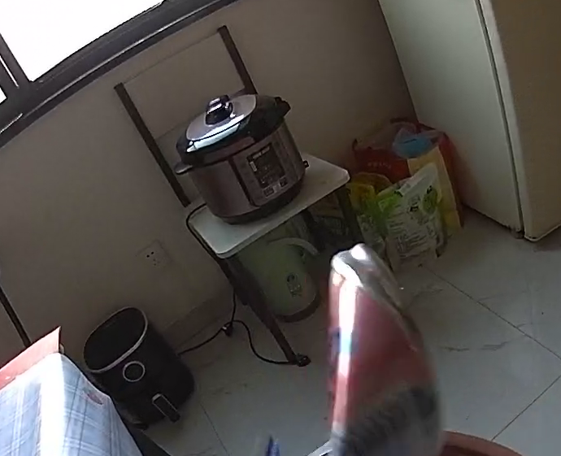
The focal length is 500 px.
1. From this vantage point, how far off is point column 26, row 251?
Depth: 52.5 inches.
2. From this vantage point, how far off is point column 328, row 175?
Depth: 50.0 inches.
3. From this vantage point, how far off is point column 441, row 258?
Depth: 58.5 inches.
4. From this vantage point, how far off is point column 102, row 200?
Depth: 55.1 inches.
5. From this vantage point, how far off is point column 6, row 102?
Depth: 50.8 inches.
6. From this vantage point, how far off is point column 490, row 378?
Depth: 42.6 inches.
